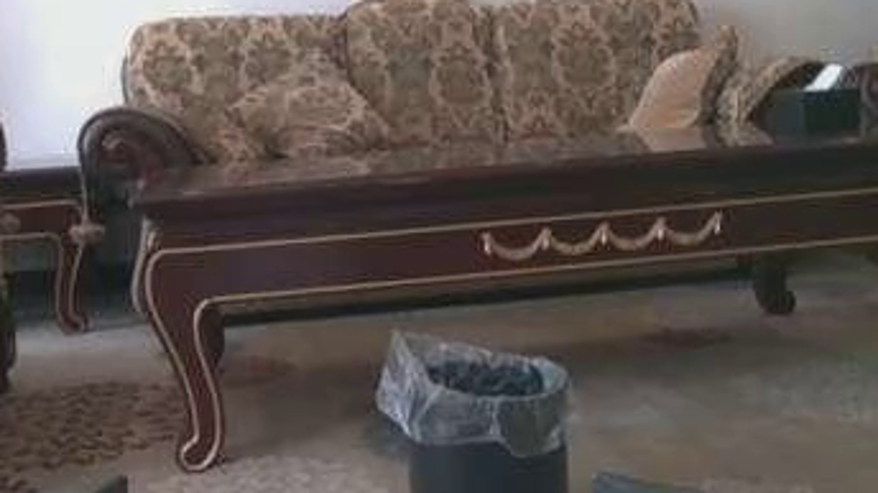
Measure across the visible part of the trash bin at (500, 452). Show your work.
True size ≈ 20.0 cm
Opposite edges: (409, 457), (565, 450)
Size in pixels = √((565 - 409)² + (457 - 450)²) = 156 px
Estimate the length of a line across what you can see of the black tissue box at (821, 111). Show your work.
True size ≈ 20.3 cm
Opposite edges: (764, 114), (858, 110)
Size in pixels = √((858 - 764)² + (114 - 110)²) = 94 px
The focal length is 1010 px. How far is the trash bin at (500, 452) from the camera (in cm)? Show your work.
Depth = focal length · true size / size in pixels = 1010 · 20.0 / 156 = 129.5 cm
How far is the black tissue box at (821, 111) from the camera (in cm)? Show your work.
Depth = focal length · true size / size in pixels = 1010 · 20.3 / 94 = 218.1 cm
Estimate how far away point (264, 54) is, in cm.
347.6
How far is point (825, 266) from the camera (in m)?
3.04
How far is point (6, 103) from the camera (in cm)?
367.8
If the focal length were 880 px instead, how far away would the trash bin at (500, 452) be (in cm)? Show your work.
Depth = focal length · true size / size in pixels = 880 · 20.0 / 156 = 112.8 cm
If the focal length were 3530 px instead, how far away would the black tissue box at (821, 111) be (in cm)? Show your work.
Depth = focal length · true size / size in pixels = 3530 · 20.3 / 94 = 762.3 cm
